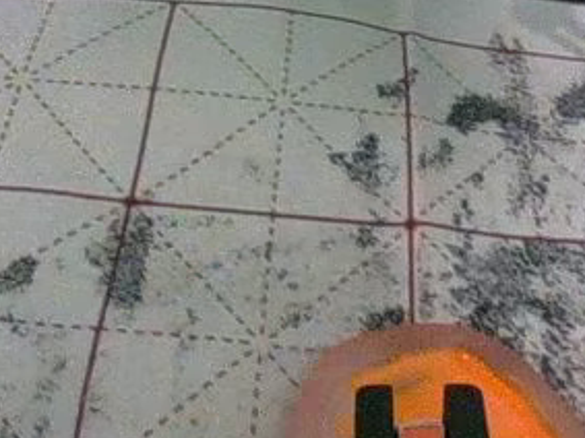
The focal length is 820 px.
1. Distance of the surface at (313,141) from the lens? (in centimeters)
About 31.0 centimeters.
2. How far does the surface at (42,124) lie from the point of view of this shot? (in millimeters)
About 306 millimeters.
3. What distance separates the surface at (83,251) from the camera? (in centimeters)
About 27.7 centimeters.
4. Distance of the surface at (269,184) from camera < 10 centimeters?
No.
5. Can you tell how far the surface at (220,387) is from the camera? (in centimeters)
About 25.4 centimeters.
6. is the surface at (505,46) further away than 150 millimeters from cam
Yes.
